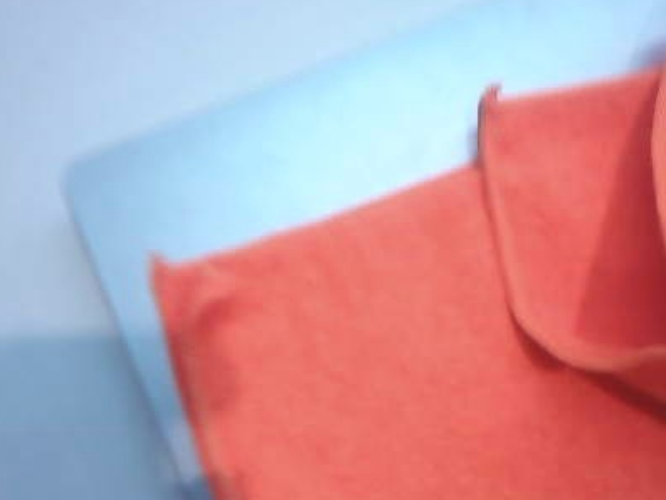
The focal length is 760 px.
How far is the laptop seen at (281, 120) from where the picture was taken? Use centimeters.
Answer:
27.4 cm
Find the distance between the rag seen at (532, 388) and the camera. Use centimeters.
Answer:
24.1 cm
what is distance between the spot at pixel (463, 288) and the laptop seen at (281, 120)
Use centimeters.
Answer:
8.7 cm
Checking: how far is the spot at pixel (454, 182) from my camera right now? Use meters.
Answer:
0.259 m
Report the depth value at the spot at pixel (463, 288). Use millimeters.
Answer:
250 mm
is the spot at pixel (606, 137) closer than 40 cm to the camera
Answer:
yes
